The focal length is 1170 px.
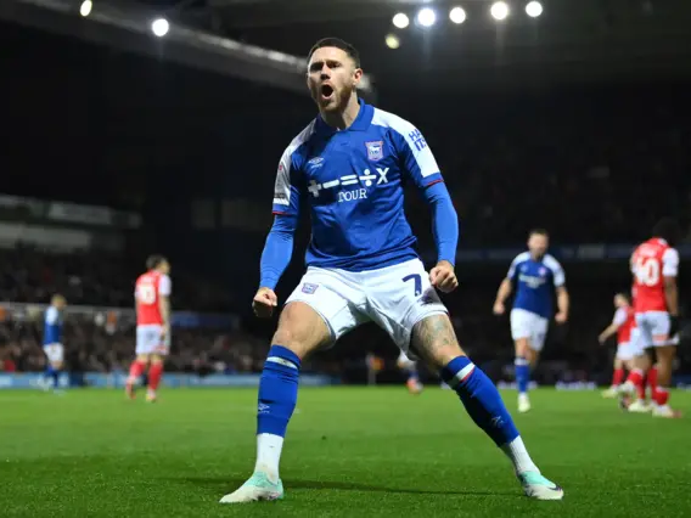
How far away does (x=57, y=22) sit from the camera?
27336 millimetres

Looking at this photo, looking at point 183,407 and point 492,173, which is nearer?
point 183,407

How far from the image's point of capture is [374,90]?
37.5 meters

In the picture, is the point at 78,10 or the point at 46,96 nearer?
the point at 78,10

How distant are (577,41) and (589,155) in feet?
22.7

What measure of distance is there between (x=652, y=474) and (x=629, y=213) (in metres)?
30.0

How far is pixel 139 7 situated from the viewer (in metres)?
27.6

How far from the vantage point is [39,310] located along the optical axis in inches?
1426

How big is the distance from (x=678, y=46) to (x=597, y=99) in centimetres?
668

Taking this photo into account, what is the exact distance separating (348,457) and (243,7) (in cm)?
2234

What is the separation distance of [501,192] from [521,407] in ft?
77.6

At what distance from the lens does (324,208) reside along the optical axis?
6260mm

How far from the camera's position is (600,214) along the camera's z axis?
37.0 meters

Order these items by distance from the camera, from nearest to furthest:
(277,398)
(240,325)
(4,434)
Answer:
(277,398) → (4,434) → (240,325)

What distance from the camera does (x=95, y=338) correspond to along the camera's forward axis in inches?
1401

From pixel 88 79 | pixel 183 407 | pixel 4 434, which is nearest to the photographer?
pixel 4 434

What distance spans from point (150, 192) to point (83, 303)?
289 inches

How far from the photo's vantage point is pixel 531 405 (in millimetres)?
18387

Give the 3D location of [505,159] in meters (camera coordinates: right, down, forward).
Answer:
(5.48, -3.40, 40.03)

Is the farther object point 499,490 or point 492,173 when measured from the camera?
point 492,173

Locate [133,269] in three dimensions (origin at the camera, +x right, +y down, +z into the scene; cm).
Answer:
(-760, 37, 4200)

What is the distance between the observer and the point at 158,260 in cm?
1918

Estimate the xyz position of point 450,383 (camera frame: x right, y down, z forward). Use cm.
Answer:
(54, 64, 595)
